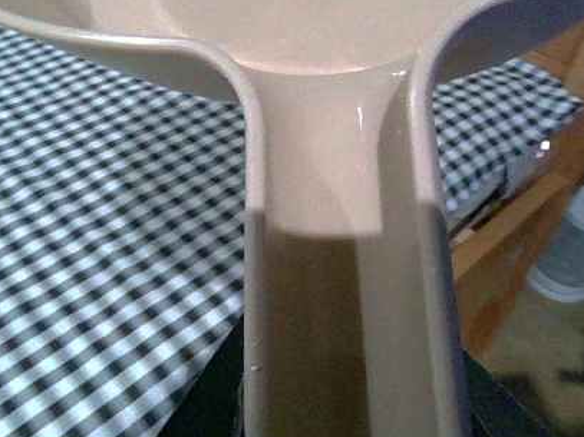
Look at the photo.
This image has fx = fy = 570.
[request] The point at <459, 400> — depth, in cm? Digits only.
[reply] 7
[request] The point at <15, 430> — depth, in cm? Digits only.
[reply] 33
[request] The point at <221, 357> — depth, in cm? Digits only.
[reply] 9
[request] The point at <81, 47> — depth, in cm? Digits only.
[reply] 10
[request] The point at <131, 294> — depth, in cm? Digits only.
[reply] 40
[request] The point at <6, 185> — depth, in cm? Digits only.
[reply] 46
